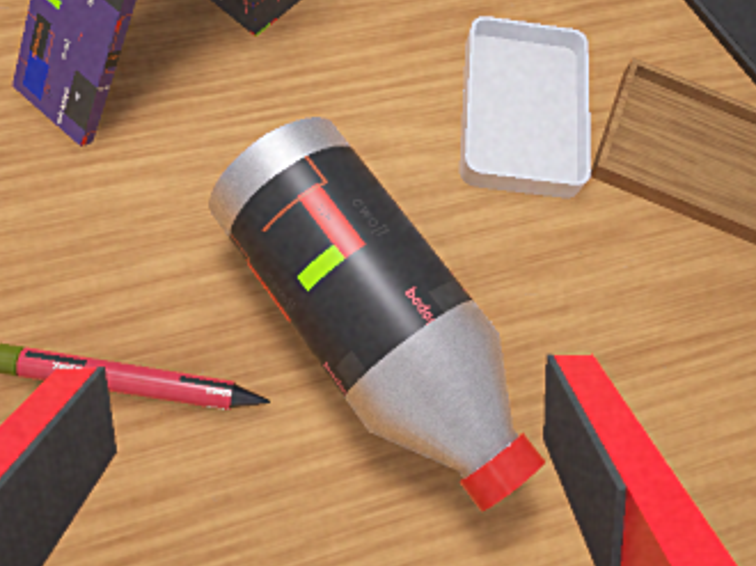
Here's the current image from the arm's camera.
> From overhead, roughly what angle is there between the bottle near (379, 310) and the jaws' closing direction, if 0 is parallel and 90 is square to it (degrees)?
55
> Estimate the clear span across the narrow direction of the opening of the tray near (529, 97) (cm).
6
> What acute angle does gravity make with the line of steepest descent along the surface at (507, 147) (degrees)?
90
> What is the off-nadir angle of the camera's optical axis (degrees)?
21
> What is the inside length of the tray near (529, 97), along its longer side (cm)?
8
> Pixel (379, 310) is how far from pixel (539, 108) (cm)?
16
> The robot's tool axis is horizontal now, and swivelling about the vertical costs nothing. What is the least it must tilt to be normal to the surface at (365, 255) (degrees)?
89
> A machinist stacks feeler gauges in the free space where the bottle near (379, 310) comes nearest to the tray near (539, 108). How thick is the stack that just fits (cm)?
5
